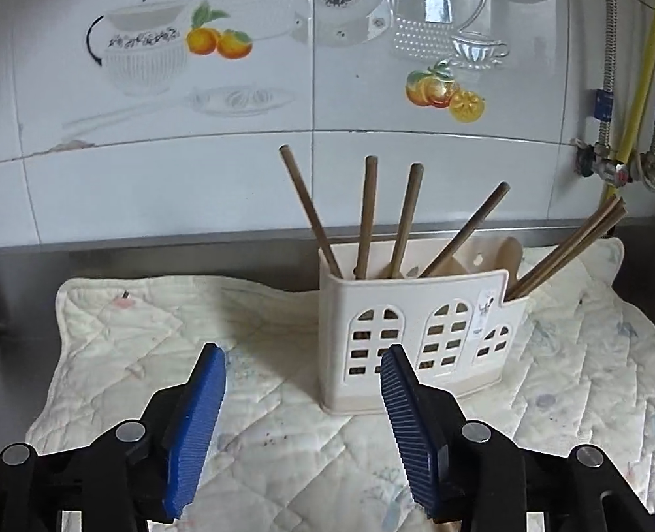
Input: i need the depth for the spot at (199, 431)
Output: 0.090 m, roughly.
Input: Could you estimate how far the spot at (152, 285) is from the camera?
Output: I'd estimate 0.404 m.
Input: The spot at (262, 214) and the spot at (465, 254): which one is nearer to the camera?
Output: The spot at (465, 254) is nearer.
